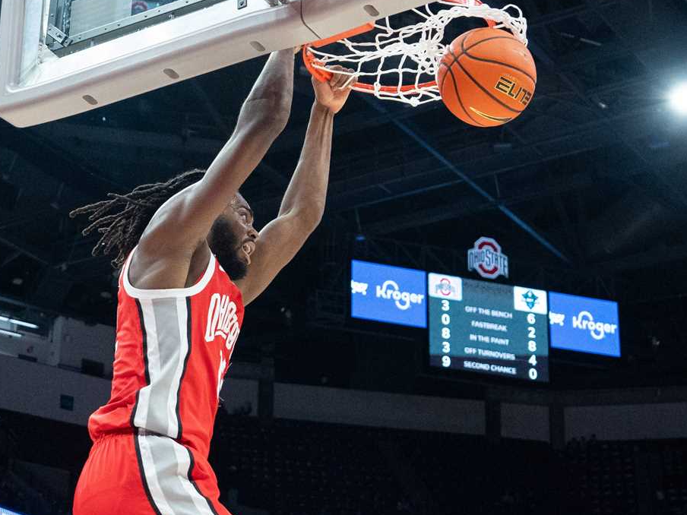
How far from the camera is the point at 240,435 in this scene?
1956 cm

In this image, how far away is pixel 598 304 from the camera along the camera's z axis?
15510 mm

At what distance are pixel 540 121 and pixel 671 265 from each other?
612 centimetres

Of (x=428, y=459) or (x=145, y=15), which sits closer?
(x=145, y=15)

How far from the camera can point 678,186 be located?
15.3 meters

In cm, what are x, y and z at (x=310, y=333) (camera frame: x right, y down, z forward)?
(-59, 136, 2069)

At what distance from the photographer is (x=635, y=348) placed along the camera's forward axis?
19413mm

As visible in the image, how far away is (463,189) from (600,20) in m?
4.80

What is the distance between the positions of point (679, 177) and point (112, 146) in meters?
7.51

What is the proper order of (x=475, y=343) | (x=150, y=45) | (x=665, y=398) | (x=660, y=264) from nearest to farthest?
(x=150, y=45)
(x=475, y=343)
(x=660, y=264)
(x=665, y=398)

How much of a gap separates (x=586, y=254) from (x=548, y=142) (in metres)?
3.88

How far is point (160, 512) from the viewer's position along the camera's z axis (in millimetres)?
2560

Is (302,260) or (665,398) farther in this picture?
(665,398)

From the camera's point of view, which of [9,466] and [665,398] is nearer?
[9,466]

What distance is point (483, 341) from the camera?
47.3 feet

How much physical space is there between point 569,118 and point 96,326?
32.1 ft

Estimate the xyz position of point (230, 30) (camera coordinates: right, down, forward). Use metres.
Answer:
(-0.29, -0.59, 3.02)

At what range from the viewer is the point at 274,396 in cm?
2109

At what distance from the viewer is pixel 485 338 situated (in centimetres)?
1445

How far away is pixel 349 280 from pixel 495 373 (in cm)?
223

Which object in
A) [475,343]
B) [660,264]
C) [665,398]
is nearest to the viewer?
[475,343]

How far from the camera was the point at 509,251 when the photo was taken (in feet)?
60.1

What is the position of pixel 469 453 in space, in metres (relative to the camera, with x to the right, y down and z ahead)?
(2.33, 3.63, 21.14)
